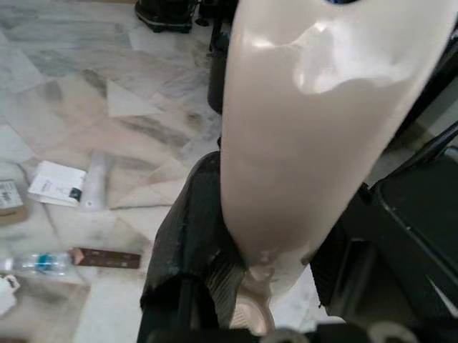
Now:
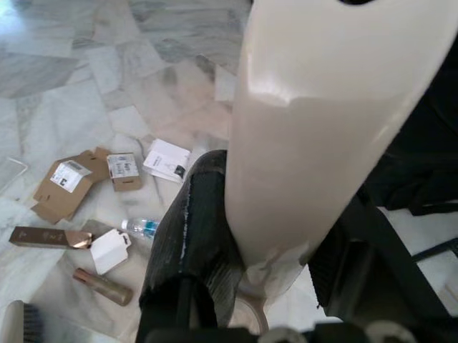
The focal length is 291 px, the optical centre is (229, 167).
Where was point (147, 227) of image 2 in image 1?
[39, 262]
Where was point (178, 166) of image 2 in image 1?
[73, 189]
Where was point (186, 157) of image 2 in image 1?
[82, 178]
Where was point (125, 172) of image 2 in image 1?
[4, 203]
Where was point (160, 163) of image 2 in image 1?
[51, 187]
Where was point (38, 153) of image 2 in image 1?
out of view
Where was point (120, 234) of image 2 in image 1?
[3, 277]
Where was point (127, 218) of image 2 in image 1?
[11, 256]
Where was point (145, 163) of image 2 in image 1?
[31, 190]
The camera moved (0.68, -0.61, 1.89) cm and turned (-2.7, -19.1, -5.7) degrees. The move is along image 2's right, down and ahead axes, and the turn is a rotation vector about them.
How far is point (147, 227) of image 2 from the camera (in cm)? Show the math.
Match in image 1: (39, 262)
Lens distortion: small
Corrected for the turn = (39, 262) rotated by (2.7, 19.1, 5.7) degrees = (151, 223)
Disparity in x = 151 - 147 = 4 px, too small to triangulate
Depth by eye: about 80.4 cm
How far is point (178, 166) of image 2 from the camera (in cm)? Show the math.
Match in image 1: (73, 189)
Lens distortion: small
Corrected for the turn = (73, 189) rotated by (2.7, 19.1, 5.7) degrees = (182, 164)
Disparity in x = 182 - 178 = 4 px, too small to triangulate
Depth by eye: about 92.7 cm
